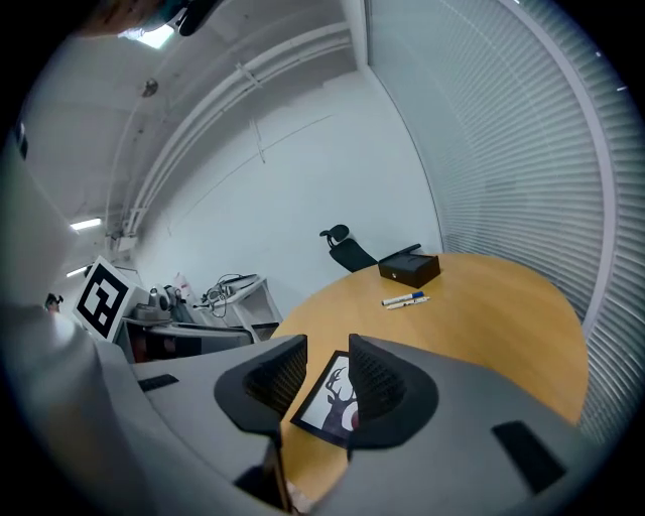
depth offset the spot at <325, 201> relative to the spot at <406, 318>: 1.13 m
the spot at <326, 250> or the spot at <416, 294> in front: the spot at <416, 294>
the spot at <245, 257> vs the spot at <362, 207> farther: the spot at <245, 257>
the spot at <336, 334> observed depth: 0.48 m
